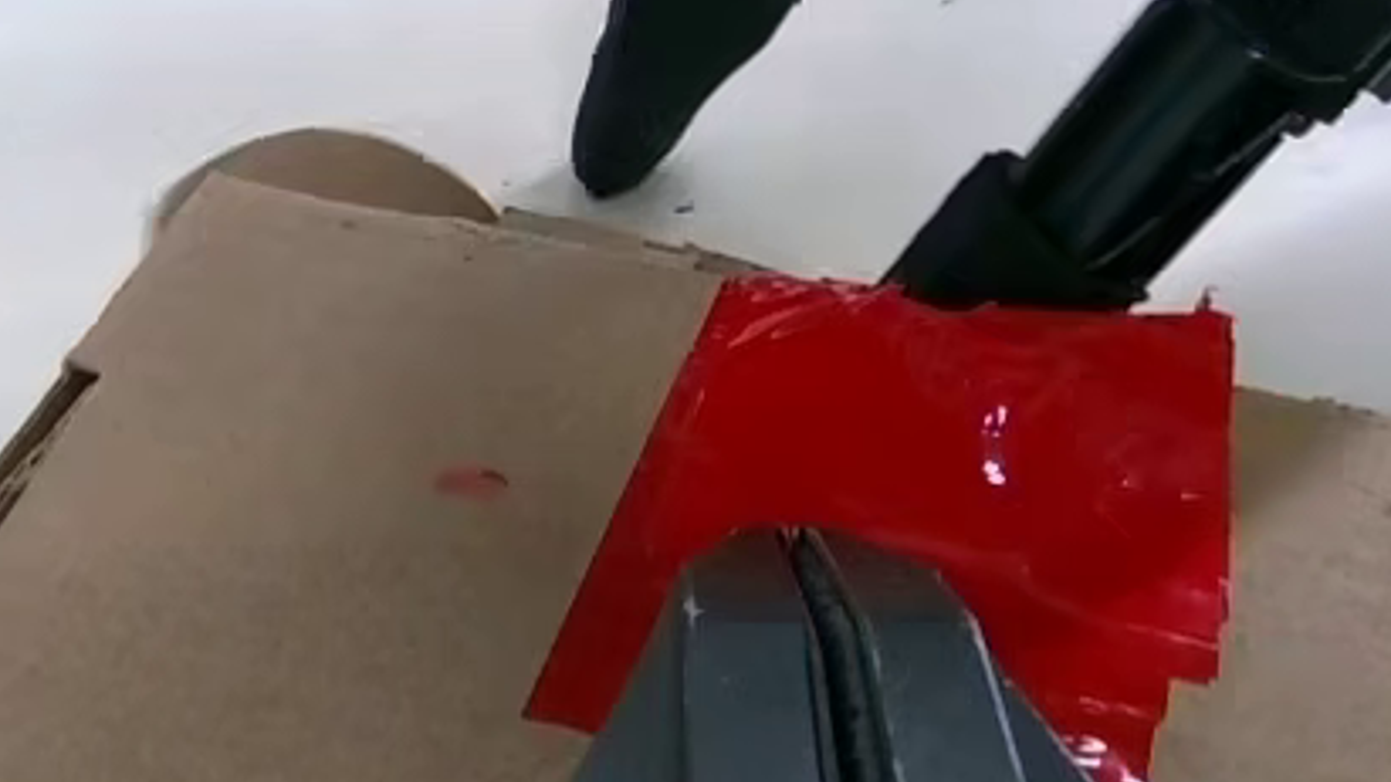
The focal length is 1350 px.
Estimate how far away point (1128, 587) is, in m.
0.109
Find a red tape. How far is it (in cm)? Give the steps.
Pixel: (966, 489)
Edges: (621, 497), (1225, 549)
Apparent span = √((1225 − 621)² + (549 − 497)²) = 606 px
Actual span ≈ 5.1 cm
Distance from the camera = focal length × actual span / apparent span = 1350 × 5.1 / 606 = 11.4 cm
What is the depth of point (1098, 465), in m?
0.120
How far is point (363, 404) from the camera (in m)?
0.125
